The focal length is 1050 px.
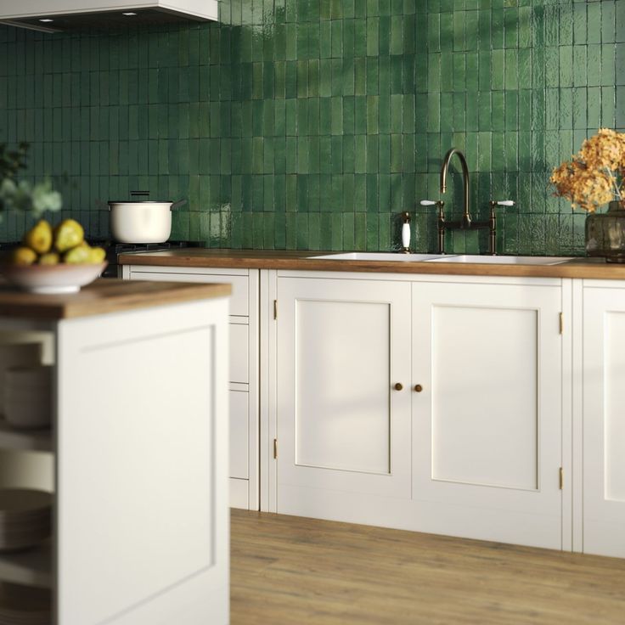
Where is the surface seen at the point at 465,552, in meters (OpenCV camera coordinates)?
(0.50, 0.79, 3.44)

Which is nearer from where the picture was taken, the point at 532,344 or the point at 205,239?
the point at 532,344

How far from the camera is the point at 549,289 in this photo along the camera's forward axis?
11.1 ft

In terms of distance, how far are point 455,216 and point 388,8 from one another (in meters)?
0.89

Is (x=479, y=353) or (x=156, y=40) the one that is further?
(x=156, y=40)

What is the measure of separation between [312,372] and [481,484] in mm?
719

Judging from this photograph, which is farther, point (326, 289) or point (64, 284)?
point (326, 289)

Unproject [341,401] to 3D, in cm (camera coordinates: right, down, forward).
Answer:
(10, 32, 374)

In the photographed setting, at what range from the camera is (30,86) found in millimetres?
5082

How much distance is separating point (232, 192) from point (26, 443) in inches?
99.4

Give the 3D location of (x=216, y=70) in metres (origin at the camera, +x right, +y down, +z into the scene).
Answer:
(-0.42, -1.07, 4.62)

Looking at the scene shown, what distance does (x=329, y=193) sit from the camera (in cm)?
441

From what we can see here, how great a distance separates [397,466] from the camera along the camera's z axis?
366 centimetres

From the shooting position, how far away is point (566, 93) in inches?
156

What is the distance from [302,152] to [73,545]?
2.58m

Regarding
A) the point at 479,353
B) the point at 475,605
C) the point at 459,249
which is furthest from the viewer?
the point at 459,249

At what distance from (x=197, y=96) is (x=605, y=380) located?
90.0 inches

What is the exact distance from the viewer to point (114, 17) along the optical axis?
177 inches

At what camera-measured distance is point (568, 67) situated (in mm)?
3943

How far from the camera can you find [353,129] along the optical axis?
433 centimetres

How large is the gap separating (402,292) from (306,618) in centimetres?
121

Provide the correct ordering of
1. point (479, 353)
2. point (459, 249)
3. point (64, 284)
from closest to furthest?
point (64, 284) → point (479, 353) → point (459, 249)

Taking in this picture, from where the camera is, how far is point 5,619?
7.93 feet
